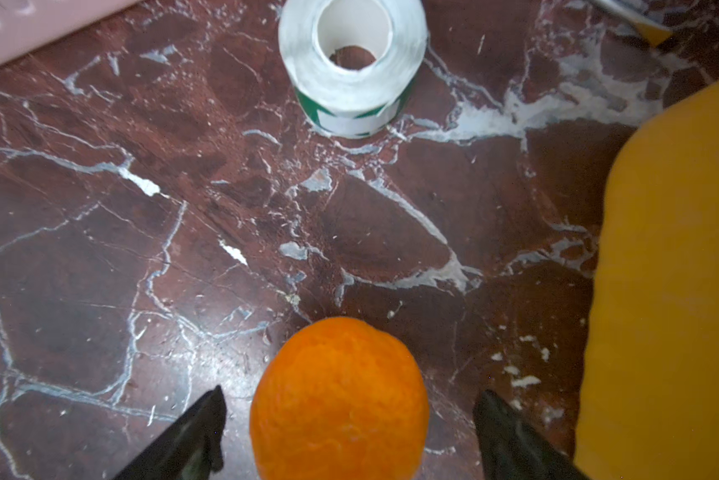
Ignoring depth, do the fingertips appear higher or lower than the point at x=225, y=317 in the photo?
lower
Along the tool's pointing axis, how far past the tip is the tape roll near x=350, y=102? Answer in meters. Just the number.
0.051
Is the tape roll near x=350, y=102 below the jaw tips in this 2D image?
no
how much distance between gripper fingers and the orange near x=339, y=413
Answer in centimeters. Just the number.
0.8
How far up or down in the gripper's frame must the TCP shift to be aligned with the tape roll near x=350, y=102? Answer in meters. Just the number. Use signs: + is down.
-0.085
